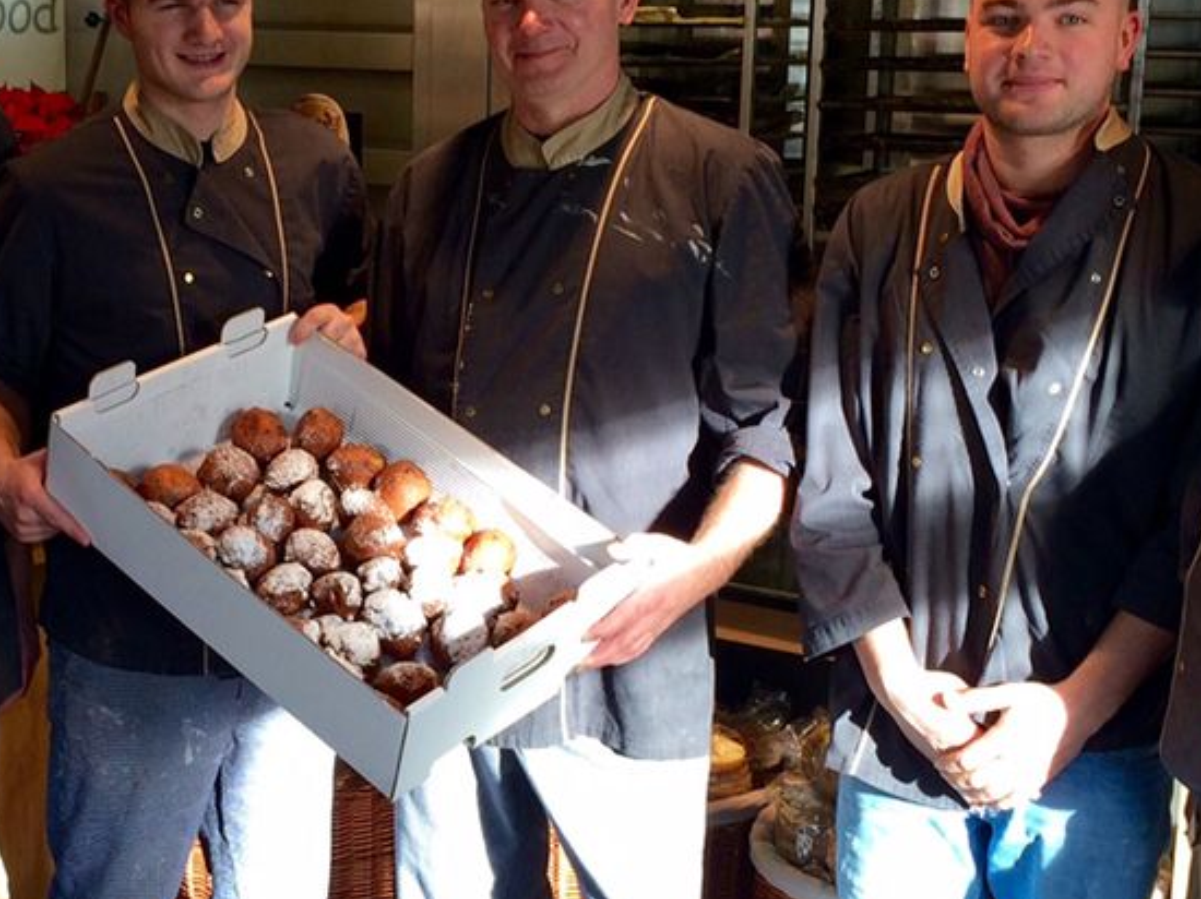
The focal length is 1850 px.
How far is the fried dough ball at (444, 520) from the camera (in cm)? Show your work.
Edge pixels: (408, 515), (477, 529)
Physical span: about 7.9 cm
Span in the image = sqrt((477 - 408)^2 + (529 - 515)^2) = 70 px
Distance from the camera = focal length * physical span / span in the image = 1850 * 7.9 / 70 = 208.8 cm
